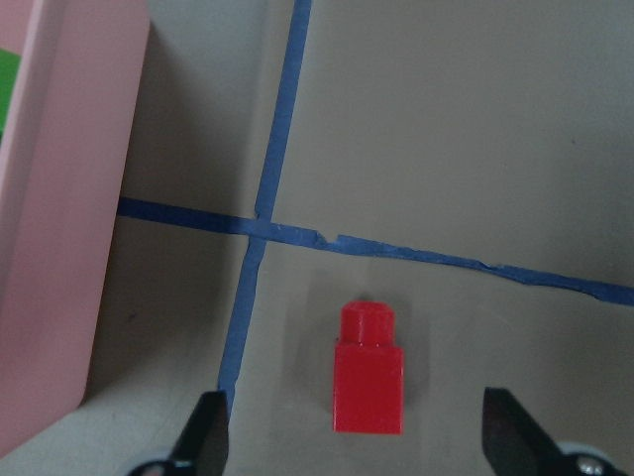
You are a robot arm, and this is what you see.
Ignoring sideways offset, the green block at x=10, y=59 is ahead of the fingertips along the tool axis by 73 mm.
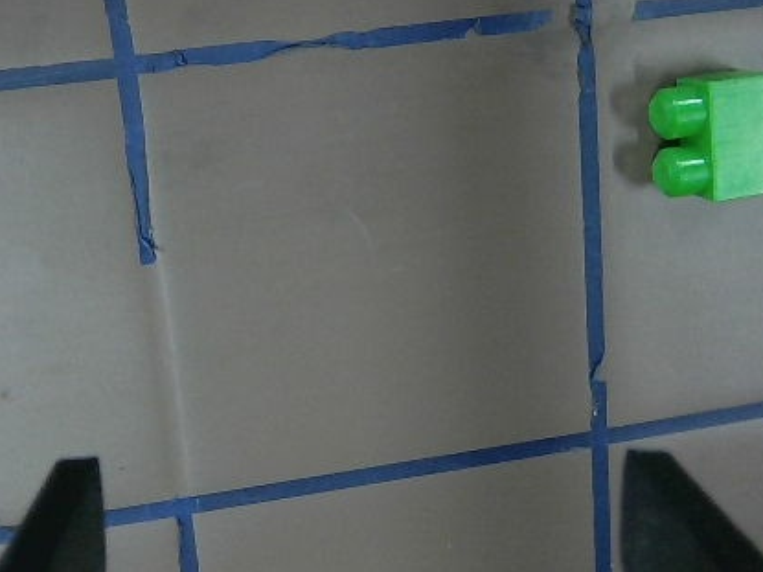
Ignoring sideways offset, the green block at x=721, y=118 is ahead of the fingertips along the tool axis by 280 mm.
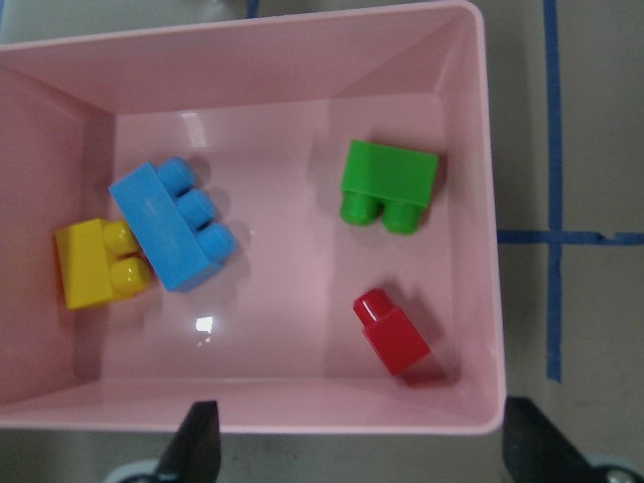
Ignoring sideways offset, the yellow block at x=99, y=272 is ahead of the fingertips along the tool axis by 193 mm.
